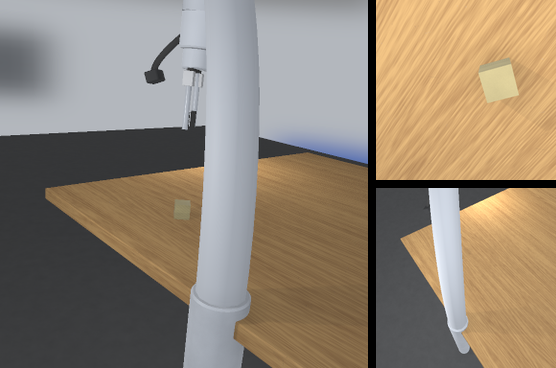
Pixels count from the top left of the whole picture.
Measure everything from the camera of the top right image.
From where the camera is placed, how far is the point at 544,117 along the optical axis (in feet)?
1.02

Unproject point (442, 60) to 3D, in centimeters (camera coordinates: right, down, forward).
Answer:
(-2.7, -3.4, 30.1)

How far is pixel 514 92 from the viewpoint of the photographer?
0.878 feet

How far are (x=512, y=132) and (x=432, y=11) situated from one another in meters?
0.17

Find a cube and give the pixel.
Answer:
(498, 80)

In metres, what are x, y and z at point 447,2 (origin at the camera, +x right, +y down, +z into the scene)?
(-0.020, -0.094, 0.281)

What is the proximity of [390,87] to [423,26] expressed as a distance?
87 mm

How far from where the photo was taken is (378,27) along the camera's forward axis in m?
0.30

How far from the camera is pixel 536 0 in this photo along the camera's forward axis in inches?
10.65

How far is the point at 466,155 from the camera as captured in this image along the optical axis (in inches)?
13.30

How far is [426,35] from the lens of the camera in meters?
0.29

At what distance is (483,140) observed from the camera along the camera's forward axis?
32.8 centimetres

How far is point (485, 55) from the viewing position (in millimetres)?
294
